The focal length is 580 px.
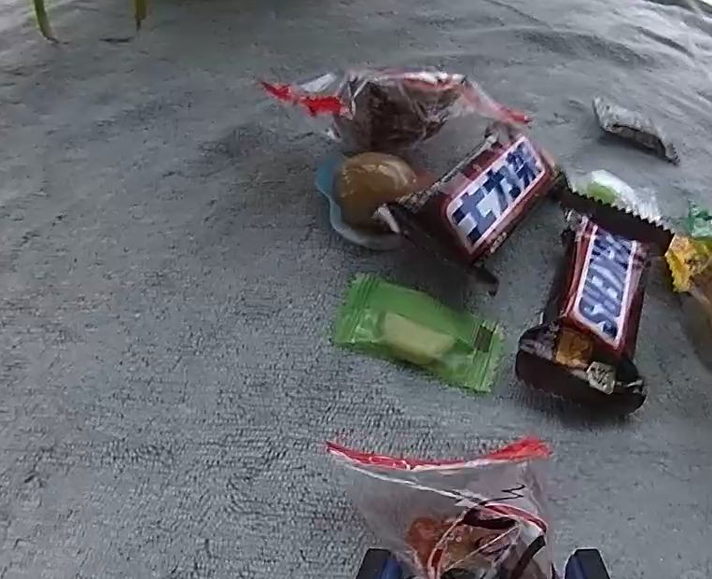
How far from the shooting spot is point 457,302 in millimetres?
167

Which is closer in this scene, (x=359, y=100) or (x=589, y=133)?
(x=359, y=100)

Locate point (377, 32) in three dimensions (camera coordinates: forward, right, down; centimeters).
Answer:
(26.3, 0.4, -12.7)

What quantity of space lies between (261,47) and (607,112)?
15.7 centimetres

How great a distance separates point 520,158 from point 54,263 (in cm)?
15.1

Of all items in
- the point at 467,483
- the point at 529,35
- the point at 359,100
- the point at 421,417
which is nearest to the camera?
the point at 467,483

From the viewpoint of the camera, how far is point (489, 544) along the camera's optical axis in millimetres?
95

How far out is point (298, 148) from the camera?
20.1 centimetres

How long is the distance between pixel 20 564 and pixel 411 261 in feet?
0.449

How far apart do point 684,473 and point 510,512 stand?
0.252 ft

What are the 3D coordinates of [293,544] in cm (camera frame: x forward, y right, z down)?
(12.1, -1.6, 5.6)

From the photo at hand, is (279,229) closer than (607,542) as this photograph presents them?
No

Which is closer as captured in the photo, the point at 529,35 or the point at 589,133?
the point at 589,133

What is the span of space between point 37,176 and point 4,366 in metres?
0.077

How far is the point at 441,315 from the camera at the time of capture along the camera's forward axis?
160mm

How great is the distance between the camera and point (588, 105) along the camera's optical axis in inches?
9.95

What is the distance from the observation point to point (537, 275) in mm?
180

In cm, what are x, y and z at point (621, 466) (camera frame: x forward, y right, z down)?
(14.1, 7.3, 4.8)

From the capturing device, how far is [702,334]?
0.172 m

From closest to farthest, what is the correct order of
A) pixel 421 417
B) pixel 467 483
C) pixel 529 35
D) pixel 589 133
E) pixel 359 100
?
pixel 467 483 < pixel 421 417 < pixel 359 100 < pixel 589 133 < pixel 529 35

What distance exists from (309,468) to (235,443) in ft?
0.063

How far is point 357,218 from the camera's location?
0.571 feet

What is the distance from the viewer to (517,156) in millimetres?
182
